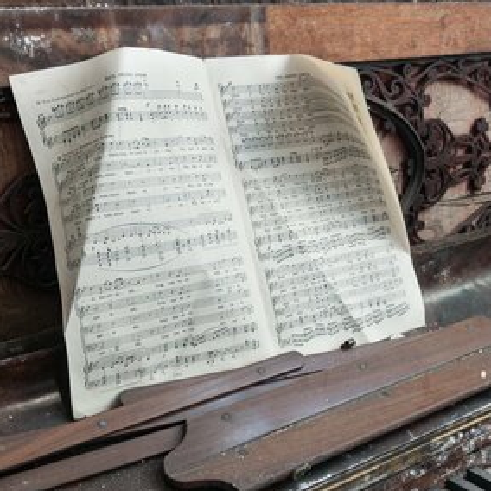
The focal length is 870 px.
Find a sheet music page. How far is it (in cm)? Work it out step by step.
Pixel: (142, 222)
Endpoints: (108, 56), (177, 377)
Size in pixels = sqrt((177 - 108)^2 + (377 - 56)^2) = 328 px
Physical size: about 27.2 cm
Depth = focal length * physical size / size in pixels = 870 * 27.2 / 328 = 72.1 cm
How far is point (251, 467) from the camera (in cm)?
67.8
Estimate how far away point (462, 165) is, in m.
1.00
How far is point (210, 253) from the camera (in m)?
0.75
